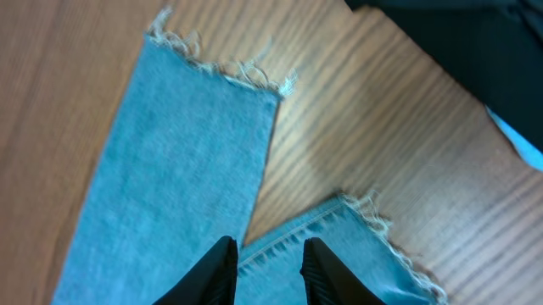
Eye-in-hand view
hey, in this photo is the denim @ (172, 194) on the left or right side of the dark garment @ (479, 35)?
Left.
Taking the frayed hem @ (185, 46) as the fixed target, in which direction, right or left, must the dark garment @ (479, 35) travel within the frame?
Left.
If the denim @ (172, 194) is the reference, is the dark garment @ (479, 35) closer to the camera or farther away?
Closer.
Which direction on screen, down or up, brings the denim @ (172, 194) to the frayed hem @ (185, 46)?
Up.
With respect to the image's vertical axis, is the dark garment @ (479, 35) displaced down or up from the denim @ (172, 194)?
Up.
